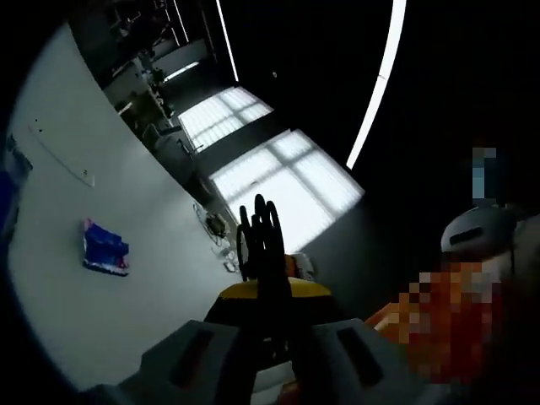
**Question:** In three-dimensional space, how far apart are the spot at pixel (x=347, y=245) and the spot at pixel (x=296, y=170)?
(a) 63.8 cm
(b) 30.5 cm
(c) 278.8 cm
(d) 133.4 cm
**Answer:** d

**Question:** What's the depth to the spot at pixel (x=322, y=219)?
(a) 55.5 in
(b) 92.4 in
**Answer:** b

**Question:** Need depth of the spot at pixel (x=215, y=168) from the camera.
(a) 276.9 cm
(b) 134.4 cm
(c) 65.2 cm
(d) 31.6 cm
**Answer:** a

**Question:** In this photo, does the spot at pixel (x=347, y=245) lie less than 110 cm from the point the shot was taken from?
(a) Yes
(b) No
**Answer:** b

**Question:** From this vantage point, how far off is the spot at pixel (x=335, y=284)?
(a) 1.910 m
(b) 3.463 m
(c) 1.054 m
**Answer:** a

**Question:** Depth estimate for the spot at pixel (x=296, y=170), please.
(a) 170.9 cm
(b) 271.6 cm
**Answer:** b

